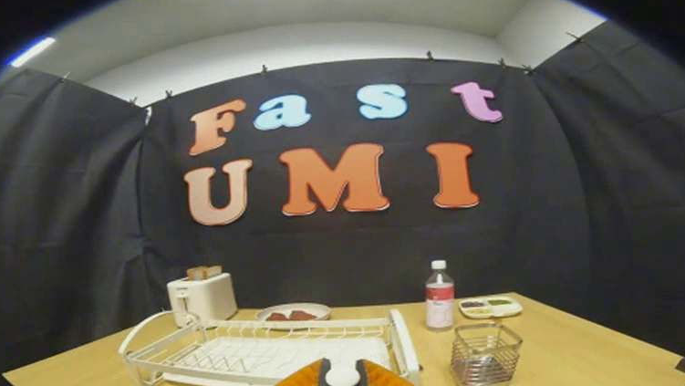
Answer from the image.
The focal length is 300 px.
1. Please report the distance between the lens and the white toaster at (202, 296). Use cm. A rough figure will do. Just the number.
63
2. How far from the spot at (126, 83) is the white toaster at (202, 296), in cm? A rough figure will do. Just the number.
161
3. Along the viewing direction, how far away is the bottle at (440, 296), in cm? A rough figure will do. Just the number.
55
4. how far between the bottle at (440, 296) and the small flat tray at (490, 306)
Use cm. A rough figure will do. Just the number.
24
